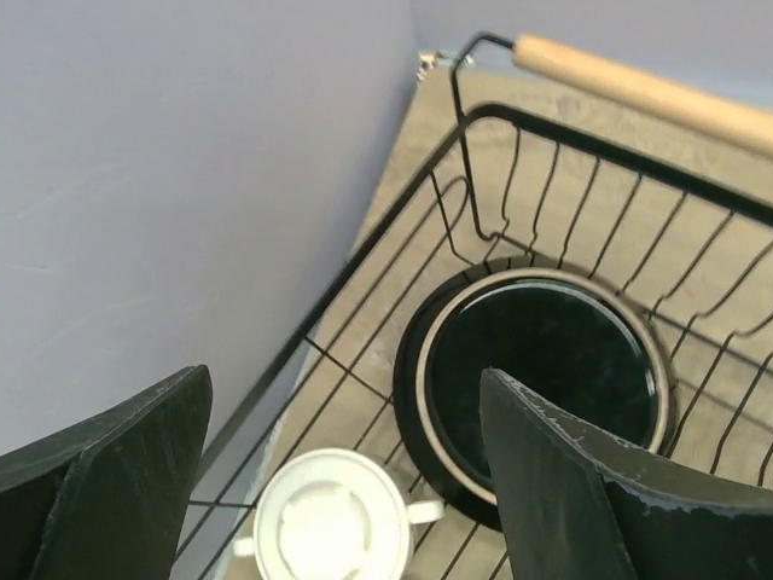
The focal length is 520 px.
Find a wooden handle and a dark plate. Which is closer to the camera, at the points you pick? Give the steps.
Wooden handle: pixel (684, 109), depth ≈ 25.6 cm
Dark plate: pixel (545, 363), depth ≈ 38.1 cm
Depths: 25.6 < 38.1
Closer to the camera: wooden handle
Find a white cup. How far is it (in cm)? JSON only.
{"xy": [333, 526], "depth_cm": 33.8}
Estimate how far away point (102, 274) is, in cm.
27.1
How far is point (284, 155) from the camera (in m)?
0.394
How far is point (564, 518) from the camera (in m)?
0.084
